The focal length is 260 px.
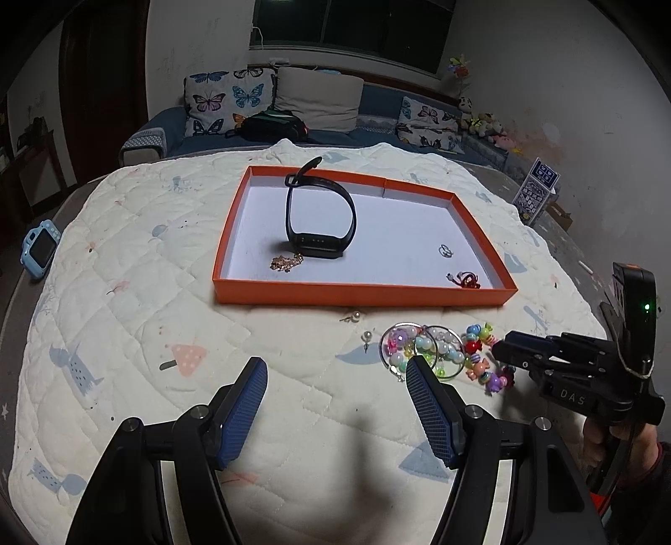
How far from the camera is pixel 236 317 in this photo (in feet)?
0.63

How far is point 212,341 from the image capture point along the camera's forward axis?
17.5 centimetres

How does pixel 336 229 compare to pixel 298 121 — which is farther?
pixel 298 121

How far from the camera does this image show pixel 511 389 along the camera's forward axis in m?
0.19

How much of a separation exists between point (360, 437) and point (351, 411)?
0.02 meters

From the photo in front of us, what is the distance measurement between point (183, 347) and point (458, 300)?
0.24 m

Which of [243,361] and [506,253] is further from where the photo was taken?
[506,253]

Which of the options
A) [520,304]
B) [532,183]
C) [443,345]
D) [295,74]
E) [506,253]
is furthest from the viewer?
[295,74]

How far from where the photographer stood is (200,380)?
0.508ft

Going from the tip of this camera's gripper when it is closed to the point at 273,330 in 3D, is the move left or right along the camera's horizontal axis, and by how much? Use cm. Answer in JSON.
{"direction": "left", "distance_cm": 4.8}

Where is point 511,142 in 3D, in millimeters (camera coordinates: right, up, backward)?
(1462, 1245, -1513)

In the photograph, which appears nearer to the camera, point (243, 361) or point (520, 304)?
point (243, 361)

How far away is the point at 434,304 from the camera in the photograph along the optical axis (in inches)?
9.08

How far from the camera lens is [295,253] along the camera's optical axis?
0.24m

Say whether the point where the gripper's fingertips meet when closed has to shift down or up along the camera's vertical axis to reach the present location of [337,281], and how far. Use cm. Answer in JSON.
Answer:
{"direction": "up", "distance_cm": 4.4}

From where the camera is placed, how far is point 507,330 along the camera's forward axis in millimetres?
231

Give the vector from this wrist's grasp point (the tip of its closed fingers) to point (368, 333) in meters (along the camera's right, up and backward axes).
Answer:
(0.026, 0.002, -0.069)

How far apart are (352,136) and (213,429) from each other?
72.30 inches

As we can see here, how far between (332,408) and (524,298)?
272mm

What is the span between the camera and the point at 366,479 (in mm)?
133

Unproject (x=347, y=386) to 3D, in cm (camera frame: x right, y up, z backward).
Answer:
(0.8, -6.7, -17.4)

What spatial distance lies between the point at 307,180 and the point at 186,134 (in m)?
1.66

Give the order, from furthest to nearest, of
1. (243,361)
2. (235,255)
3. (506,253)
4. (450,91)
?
(450,91), (506,253), (235,255), (243,361)

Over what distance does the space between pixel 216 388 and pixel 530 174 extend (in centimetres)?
59.4

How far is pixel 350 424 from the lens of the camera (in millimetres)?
157

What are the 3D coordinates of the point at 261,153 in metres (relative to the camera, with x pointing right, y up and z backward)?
(-0.129, 0.239, -0.385)

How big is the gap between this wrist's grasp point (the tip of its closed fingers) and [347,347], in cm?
6.4
